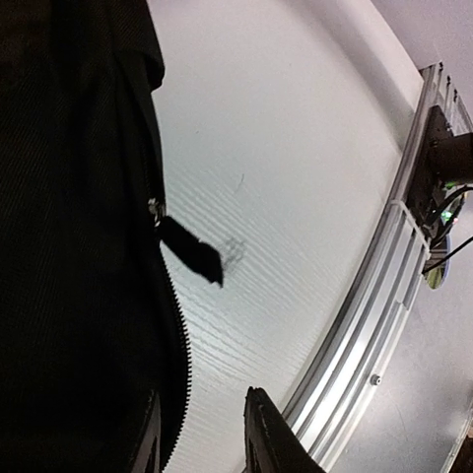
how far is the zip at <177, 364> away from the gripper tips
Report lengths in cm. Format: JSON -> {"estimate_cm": 11.4}
